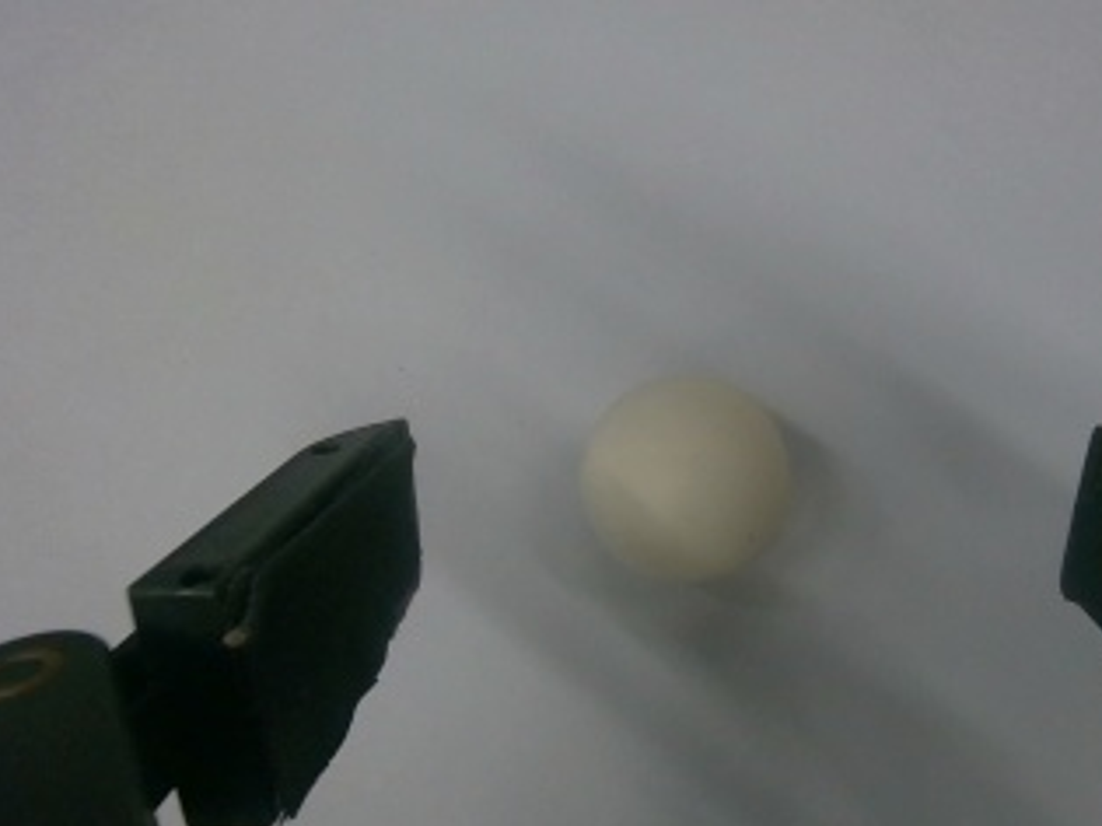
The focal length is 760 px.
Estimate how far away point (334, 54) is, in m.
0.211
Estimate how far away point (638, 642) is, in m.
0.163
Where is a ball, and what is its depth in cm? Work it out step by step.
Position in the image: (687, 477)
Edges: (578, 477), (795, 477)
Size in the image = 795 − 578 = 217 px
True size ≈ 4.1 cm
Depth = focal length × true size ÷ size in the image = 760 × 4.1 ÷ 217 = 14.4 cm
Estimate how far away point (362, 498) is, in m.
0.078
